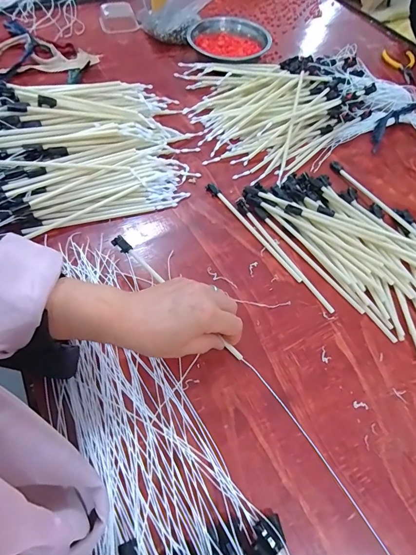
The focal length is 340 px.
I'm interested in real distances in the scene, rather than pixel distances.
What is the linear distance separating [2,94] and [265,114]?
1.255ft

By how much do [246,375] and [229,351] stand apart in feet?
0.101

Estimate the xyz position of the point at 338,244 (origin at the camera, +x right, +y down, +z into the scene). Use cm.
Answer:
(17.2, -4.4, 44.2)

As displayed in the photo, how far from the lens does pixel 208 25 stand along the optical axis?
27.41 inches

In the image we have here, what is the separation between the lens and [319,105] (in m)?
0.555

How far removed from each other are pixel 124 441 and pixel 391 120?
2.179ft

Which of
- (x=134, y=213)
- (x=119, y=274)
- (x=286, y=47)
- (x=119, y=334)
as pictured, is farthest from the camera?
(x=286, y=47)

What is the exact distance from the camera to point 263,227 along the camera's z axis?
470 millimetres

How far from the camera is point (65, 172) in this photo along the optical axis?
452 millimetres

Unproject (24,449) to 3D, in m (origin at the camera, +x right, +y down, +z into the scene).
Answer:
(-0.100, 0.094, 0.183)

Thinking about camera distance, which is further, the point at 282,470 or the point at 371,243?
the point at 371,243

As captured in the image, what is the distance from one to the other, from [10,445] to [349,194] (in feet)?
1.651

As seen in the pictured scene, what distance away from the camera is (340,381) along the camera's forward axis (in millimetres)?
363

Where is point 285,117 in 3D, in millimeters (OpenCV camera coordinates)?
(127, -262, 550)

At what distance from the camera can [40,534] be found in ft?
0.521

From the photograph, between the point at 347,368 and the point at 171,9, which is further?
the point at 171,9

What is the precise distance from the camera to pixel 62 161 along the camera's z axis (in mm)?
453

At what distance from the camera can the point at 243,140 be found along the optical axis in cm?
55.2

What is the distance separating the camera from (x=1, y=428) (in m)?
0.177

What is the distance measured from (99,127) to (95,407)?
15.04 inches

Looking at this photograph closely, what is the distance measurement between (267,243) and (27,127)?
355 mm

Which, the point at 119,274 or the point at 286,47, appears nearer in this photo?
the point at 119,274

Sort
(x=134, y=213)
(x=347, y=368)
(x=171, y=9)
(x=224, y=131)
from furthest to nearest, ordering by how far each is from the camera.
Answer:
1. (x=171, y=9)
2. (x=224, y=131)
3. (x=134, y=213)
4. (x=347, y=368)
